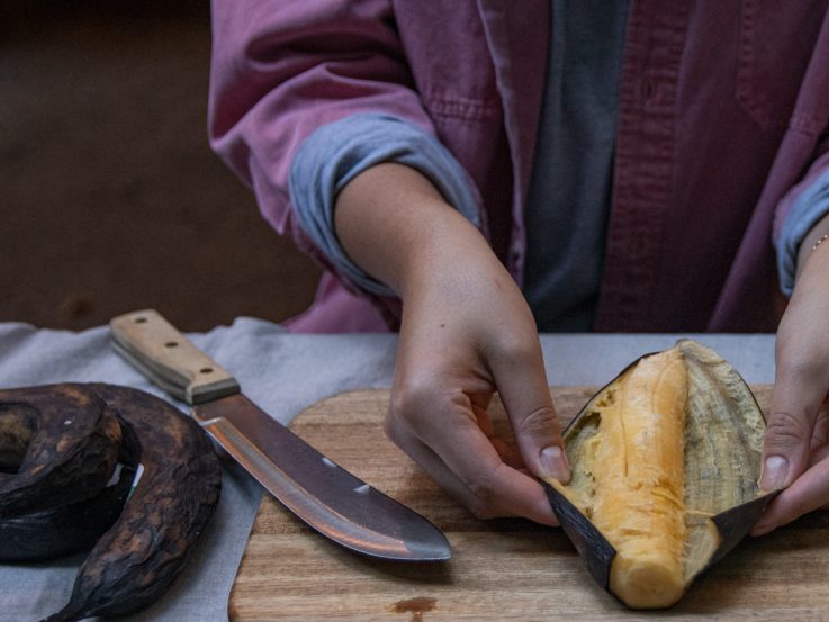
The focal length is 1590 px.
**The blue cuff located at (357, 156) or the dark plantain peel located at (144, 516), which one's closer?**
The dark plantain peel.

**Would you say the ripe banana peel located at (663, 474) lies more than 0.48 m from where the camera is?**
Yes.

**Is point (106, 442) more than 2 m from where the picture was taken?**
No.

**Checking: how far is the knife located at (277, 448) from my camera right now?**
0.95 m.

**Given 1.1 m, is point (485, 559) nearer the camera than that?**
Yes.

